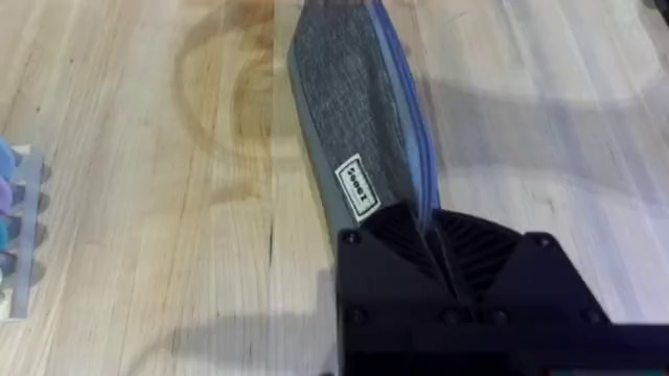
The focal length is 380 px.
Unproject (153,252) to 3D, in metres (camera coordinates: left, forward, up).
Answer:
(0.125, 0.266, -0.042)

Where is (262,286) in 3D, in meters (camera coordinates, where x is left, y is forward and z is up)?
(0.047, 0.258, -0.064)

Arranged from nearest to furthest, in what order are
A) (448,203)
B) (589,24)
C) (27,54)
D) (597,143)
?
(448,203) < (597,143) < (27,54) < (589,24)

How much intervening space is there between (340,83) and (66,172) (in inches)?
8.70

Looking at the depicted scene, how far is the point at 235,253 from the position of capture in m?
0.267

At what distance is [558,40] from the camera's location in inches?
14.18

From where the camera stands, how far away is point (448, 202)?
0.946 feet

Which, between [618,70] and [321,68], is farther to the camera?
[618,70]

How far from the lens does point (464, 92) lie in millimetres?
331

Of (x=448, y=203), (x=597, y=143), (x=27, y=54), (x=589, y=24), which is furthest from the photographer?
(x=589, y=24)

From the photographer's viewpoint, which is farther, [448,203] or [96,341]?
[448,203]

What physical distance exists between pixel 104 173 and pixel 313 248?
0.559ft

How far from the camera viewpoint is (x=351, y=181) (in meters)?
0.226

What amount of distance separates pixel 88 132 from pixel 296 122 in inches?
6.57

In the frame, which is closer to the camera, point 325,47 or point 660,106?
point 325,47

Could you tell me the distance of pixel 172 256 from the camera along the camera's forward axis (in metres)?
0.265

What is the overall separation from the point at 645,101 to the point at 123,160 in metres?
0.440

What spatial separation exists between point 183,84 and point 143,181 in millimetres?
94

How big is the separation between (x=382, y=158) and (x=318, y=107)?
8.0 cm

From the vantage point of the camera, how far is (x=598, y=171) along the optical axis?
30.1 centimetres

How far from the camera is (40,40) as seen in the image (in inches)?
13.59

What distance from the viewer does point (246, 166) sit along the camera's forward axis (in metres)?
0.296

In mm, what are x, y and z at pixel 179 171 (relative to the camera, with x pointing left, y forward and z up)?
(117, 293, 15)
